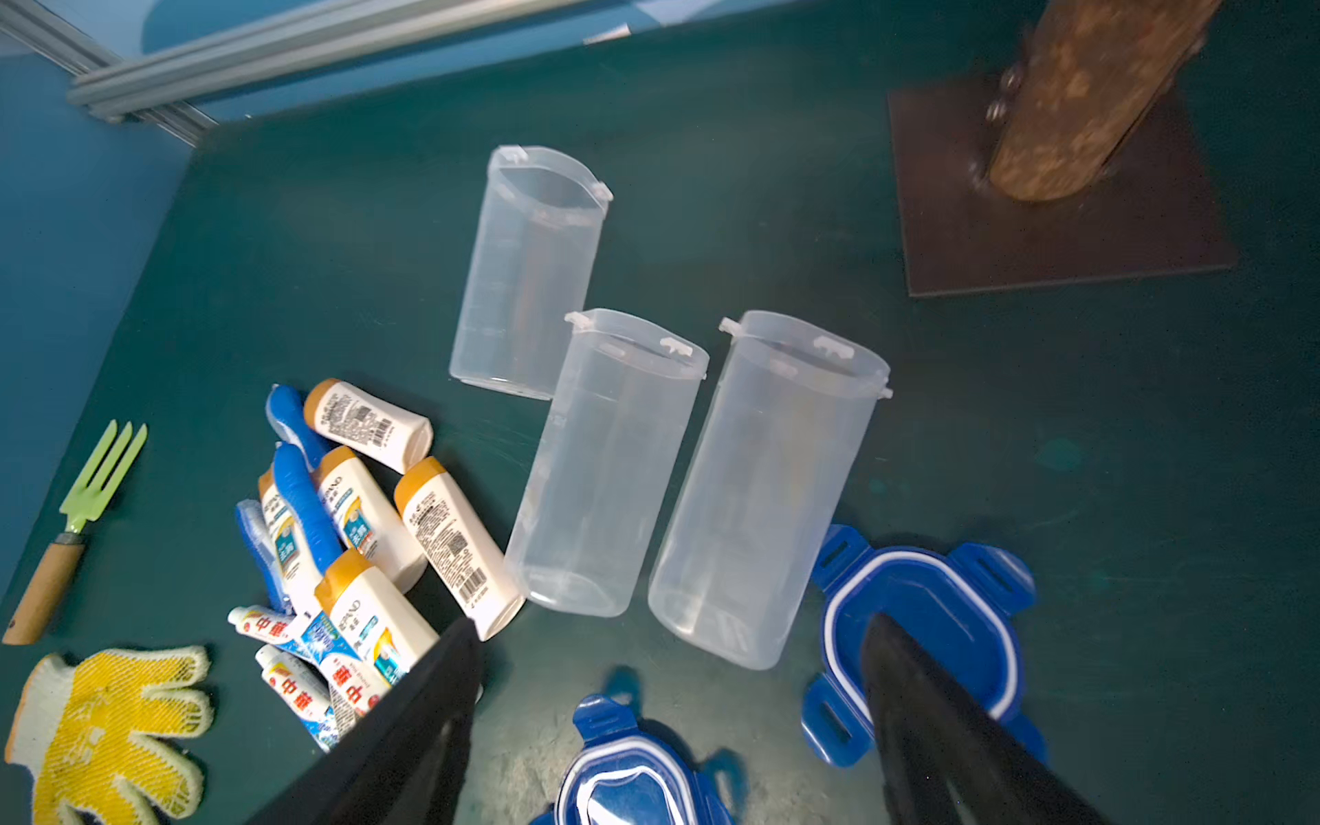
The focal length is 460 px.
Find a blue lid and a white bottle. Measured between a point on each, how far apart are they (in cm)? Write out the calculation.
Blue lid: pixel (951, 597), depth ≈ 22.8 cm
White bottle: pixel (465, 557), depth ≈ 29.4 cm
Offset across the image ≈ 26.8 cm
Depth offset = 29.4 - 22.8 = 6.6 cm
Straight-line distance = sqrt(offset across the image^2 + depth offset^2) = sqrt(26.8^2 + 6.6^2) = 27.6 cm
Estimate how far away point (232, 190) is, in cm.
55.0
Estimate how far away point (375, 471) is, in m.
0.365
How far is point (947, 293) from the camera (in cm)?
26.7
